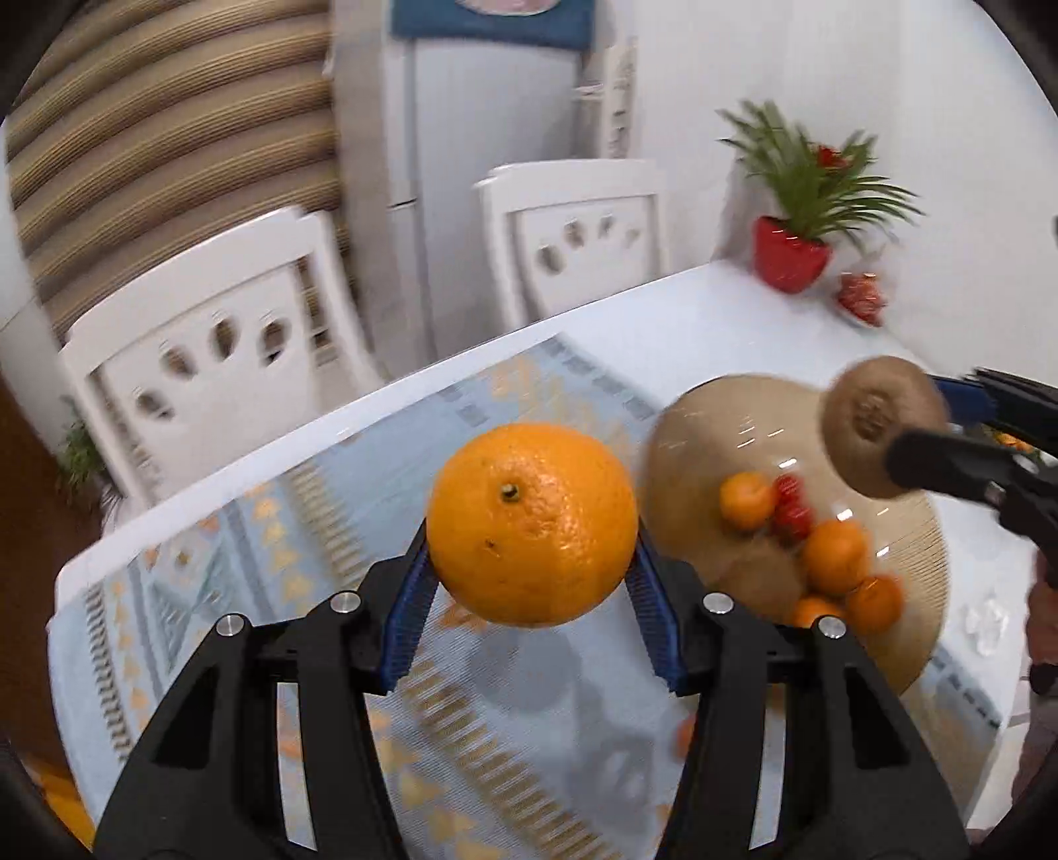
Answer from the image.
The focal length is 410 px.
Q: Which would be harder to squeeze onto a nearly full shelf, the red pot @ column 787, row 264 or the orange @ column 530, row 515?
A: The red pot
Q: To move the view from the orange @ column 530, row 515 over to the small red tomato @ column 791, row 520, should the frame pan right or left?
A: Right
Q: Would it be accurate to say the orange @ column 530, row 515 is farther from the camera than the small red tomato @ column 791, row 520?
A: No
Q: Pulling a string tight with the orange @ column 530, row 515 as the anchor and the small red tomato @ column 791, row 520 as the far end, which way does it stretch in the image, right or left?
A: Right
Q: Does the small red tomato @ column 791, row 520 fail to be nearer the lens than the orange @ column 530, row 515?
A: Yes
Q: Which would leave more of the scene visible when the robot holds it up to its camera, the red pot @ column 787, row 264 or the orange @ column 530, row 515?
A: The orange
